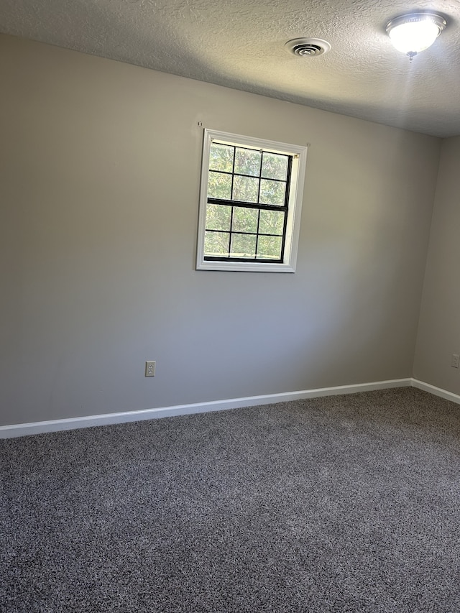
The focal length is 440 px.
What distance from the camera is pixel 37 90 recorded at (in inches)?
105

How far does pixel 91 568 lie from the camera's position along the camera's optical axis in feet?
5.94

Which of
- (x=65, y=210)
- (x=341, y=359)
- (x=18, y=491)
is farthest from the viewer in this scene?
(x=341, y=359)

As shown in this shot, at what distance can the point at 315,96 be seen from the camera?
327 cm

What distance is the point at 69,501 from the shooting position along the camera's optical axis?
2.25 metres

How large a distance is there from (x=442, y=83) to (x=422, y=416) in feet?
8.36

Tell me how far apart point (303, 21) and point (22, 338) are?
245 centimetres

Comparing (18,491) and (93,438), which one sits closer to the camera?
(18,491)

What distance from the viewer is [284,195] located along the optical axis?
363cm

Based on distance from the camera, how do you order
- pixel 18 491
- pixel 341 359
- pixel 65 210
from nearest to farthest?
1. pixel 18 491
2. pixel 65 210
3. pixel 341 359

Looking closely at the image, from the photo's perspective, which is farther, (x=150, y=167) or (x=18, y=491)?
(x=150, y=167)

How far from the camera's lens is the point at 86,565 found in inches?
71.6

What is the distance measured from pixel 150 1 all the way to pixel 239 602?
2629mm

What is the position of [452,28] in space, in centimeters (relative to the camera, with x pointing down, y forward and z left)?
(-133, 209, -106)

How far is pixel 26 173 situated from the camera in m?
2.70

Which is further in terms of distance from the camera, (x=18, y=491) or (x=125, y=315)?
(x=125, y=315)

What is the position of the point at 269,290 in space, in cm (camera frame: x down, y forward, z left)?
(-13, 363, -33)

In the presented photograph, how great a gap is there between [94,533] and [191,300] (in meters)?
1.75

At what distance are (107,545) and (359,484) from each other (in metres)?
1.47

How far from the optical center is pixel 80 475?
2494mm

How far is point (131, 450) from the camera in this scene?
2822 mm

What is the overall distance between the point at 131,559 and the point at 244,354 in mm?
1953

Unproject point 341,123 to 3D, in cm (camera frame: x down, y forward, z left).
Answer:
(-153, 367, -93)
